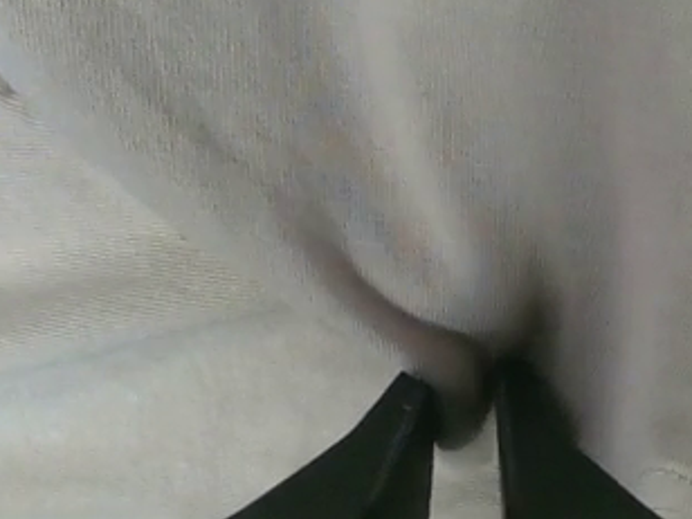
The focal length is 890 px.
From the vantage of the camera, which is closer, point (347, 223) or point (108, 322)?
point (347, 223)

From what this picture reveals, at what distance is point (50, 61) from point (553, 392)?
92 millimetres

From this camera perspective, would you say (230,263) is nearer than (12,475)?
Yes

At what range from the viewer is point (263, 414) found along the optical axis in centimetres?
17.1

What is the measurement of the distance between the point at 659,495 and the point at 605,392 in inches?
0.99

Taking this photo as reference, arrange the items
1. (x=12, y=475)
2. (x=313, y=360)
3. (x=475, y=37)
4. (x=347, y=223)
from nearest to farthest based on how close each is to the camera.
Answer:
(x=475, y=37)
(x=347, y=223)
(x=313, y=360)
(x=12, y=475)

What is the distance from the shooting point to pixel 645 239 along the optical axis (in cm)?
12.4

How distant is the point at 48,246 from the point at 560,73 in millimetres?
90

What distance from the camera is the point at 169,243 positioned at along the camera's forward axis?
148 millimetres

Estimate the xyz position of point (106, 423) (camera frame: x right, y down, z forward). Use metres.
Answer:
(-0.046, 0.032, 0.184)

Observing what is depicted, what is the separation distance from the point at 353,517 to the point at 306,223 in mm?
61

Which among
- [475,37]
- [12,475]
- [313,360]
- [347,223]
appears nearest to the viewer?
[475,37]

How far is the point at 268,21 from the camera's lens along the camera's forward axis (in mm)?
122

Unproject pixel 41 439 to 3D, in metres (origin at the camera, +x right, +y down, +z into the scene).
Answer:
(-0.061, 0.037, 0.192)

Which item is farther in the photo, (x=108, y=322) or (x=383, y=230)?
(x=108, y=322)

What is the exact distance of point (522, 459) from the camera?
0.322ft

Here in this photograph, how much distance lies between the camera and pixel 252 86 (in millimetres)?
127

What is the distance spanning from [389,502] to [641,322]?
0.06 metres

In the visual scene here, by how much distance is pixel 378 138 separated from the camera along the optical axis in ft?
0.42

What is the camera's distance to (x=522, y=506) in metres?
0.09

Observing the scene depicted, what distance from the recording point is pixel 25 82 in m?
0.14

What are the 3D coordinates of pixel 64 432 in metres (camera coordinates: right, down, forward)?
(-0.056, 0.035, 0.189)

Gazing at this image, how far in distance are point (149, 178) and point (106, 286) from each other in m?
0.03
